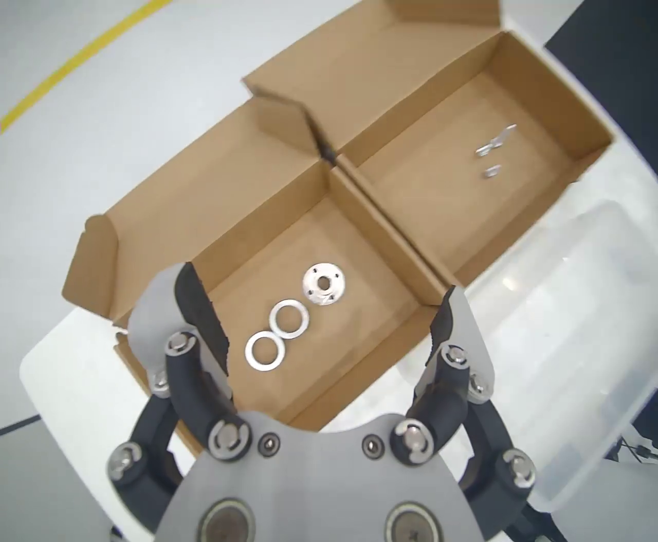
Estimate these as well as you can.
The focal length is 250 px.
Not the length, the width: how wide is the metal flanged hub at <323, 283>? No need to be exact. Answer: 5 cm
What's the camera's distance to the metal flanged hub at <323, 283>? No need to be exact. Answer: 33 cm
